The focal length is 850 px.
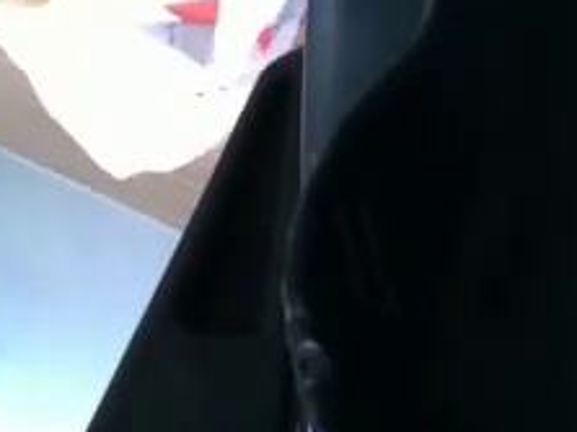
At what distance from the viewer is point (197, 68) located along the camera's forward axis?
37.2 cm

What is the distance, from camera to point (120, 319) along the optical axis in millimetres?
1679

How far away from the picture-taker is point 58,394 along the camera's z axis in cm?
181.3

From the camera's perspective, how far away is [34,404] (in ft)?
6.131

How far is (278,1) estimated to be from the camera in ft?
1.204

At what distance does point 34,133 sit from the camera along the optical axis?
1.820ft

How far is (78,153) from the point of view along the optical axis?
1.712ft

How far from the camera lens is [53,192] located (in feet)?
5.946
